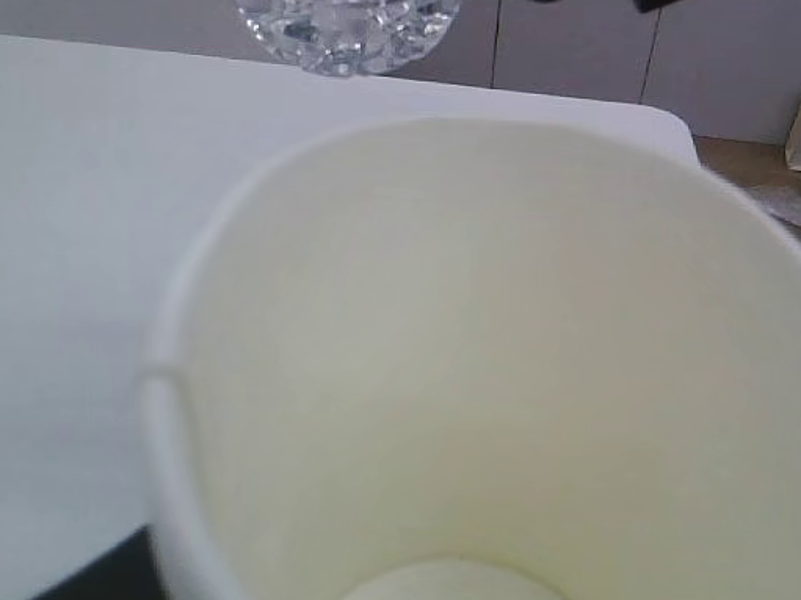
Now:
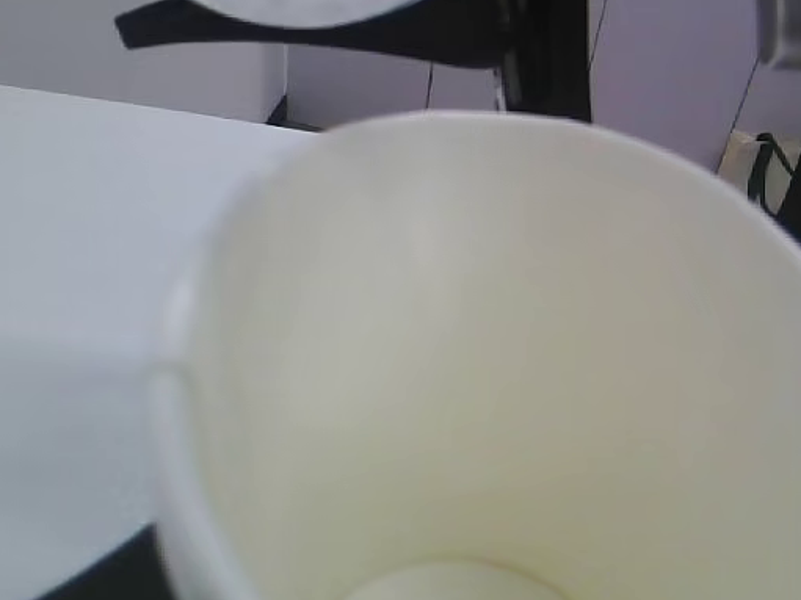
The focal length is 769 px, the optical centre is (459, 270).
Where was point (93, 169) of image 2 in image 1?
[189, 114]
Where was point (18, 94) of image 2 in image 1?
[118, 49]
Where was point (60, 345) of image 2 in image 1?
[174, 264]
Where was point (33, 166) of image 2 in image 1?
[138, 113]
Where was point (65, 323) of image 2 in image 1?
[176, 246]
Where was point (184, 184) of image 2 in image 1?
[270, 125]
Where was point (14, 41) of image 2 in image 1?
[104, 4]
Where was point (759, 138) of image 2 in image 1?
out of view
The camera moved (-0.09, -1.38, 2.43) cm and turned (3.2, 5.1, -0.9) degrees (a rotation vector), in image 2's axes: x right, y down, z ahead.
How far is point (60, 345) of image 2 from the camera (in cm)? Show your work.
Match in image 1: (174, 264)
Lens distortion: small
Without the rotation = (174, 264) rotated by (-3.2, -5.1, 0.9) degrees = (93, 302)
Parallax in y = 302 - 345 = -43 px
Pixels from centre = 302 - 270 = 32 px
Depth = (focal length × move down - pixels from centre × move ahead) / parallax = (769 × (-1.38) - 32 × 2.43) / (-43) = (-1061.22 - 77.76) / (-43) = -1138.98 / (-43) = 26.5 cm
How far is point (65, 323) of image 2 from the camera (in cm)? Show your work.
Match in image 1: (176, 246)
Lens distortion: small
Without the rotation = (176, 246) rotated by (-3.2, -5.1, 0.9) degrees = (96, 284)
Parallax in y = 284 - 323 = -39 px
Pixels from centre = 284 - 270 = 14 px
Depth = (focal length × move down - pixels from centre × move ahead) / parallax = (769 × (-1.38) - 14 × 2.43) / (-39) = (-1061.22 - 34.02) / (-39) = -1095.24 / (-39) = 28.1 cm
